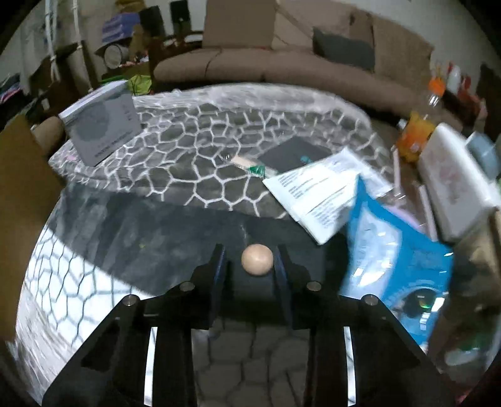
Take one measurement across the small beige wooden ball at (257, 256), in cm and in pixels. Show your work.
Actual size ≈ 2.4 cm
Edge pixels: (257, 243), (257, 276)
Size in pixels = 276 - 243 = 33 px
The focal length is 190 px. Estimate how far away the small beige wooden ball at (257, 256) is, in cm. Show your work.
Distance = focal length · actual size / size in pixels = 190 · 2.4 / 33 = 13.8 cm
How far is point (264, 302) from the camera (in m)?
0.129
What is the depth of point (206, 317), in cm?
6.4
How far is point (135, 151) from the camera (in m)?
0.243
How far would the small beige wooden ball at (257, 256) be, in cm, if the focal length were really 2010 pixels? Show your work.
Distance = focal length · actual size / size in pixels = 2010 · 2.4 / 33 = 146.2 cm
